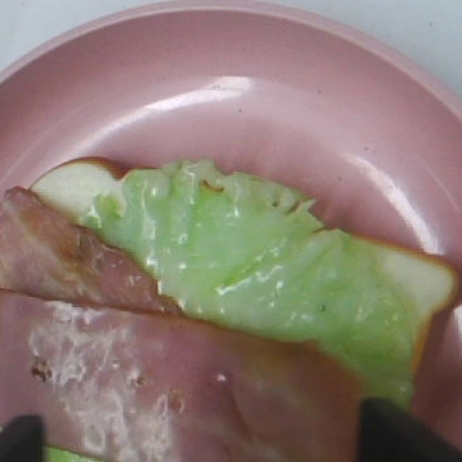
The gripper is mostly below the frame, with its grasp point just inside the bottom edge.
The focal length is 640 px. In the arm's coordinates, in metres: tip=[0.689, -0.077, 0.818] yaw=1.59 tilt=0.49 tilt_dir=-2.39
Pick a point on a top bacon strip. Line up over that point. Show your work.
Top bacon strip: at (165, 401)
Spot straight below the gripper: (249, 406)
Offset right in the picture ≈ -0.023 m
Offset up in the picture ≈ -0.001 m
Picture right, in the arm's axes = (cos(yaw), sin(yaw)) = (cos(1.59), sin(1.59)) = (-0.019, 1.000)
Picture up, in the arm's axes = (-sin(yaw), cos(yaw)) = (-1.000, -0.019)
Move = offset right · picture right + offset up · picture up = -0.023 · (-0.019, 1.000) + (-0.001) · (-1.000, -0.019) = (0.001, -0.023) m
New position = tip + move = (0.689, -0.077) + (0.001, -0.023) = (0.690, -0.100) m
Length of the move = √(0.001² + (-0.023)²) = 0.023 m
Lined up already (within 0.02 m)? 0.023 ≥ 0.02, so no
